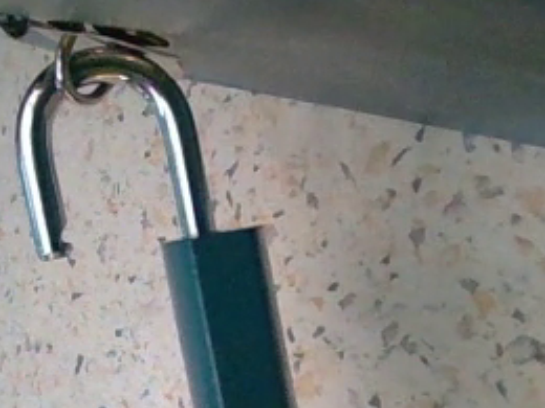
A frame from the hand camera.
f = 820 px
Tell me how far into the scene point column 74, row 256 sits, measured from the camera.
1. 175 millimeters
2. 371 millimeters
1.
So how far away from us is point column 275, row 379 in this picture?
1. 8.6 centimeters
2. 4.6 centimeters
1.
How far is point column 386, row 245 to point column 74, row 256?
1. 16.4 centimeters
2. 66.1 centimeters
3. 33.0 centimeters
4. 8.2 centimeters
4.
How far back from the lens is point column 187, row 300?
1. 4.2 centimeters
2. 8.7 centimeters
2.
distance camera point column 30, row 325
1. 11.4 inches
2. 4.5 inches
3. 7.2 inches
3.
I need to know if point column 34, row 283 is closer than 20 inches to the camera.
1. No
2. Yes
2.
